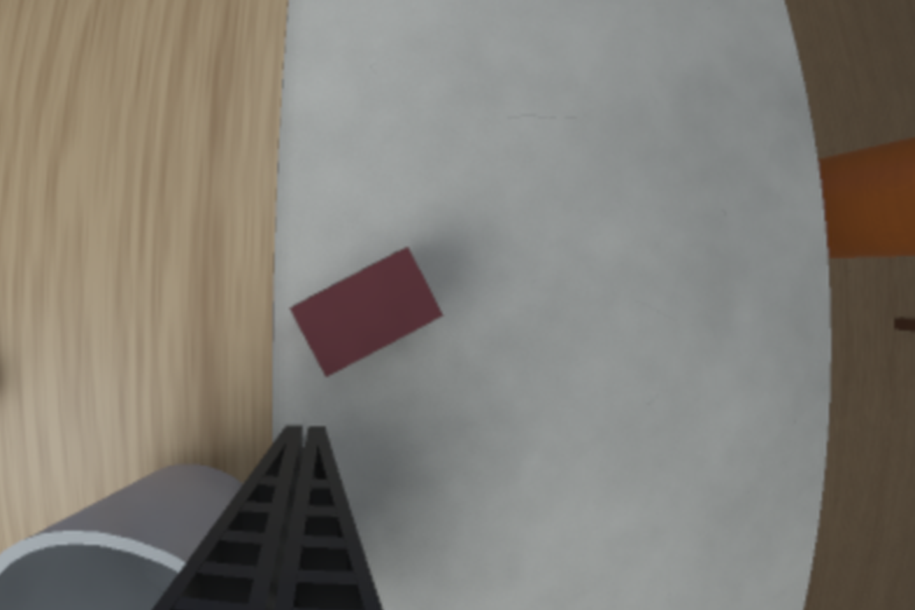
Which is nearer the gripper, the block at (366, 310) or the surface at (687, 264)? the block at (366, 310)
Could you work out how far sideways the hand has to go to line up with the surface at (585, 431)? right 3.5 in
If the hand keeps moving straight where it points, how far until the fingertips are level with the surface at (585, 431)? about 3.5 in
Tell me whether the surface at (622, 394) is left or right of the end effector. right
